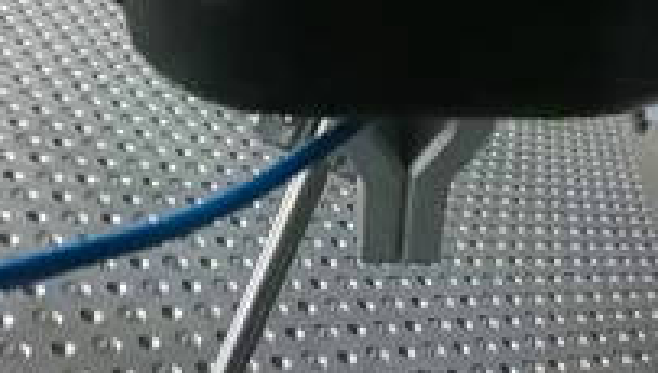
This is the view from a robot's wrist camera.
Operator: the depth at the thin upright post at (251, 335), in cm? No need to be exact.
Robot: 24 centimeters
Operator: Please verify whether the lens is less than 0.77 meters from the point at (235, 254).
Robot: yes
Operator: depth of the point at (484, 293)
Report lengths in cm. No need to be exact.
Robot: 43 centimeters
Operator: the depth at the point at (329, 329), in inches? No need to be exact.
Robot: 14 inches
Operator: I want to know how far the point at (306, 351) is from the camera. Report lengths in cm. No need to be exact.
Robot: 34 centimeters
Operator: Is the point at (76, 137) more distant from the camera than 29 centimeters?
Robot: yes
